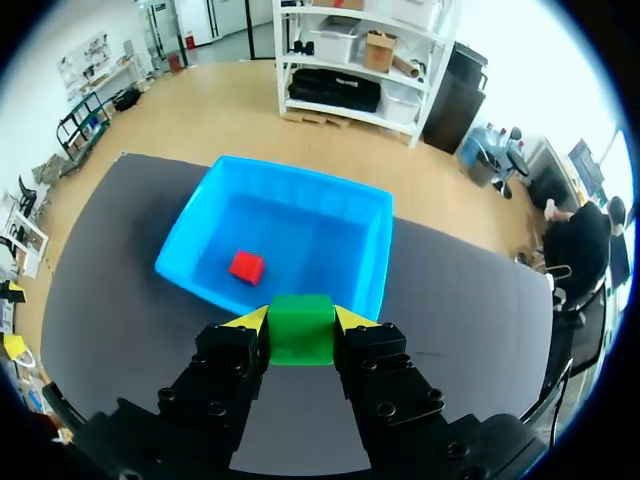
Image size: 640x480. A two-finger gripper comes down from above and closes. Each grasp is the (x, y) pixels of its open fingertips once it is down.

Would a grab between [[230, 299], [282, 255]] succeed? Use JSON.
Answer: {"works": false, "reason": "blocked"}

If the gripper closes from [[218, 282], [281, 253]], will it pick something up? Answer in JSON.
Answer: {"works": false, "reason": "blocked"}

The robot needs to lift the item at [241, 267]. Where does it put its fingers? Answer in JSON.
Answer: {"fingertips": [[241, 292], [258, 252]]}

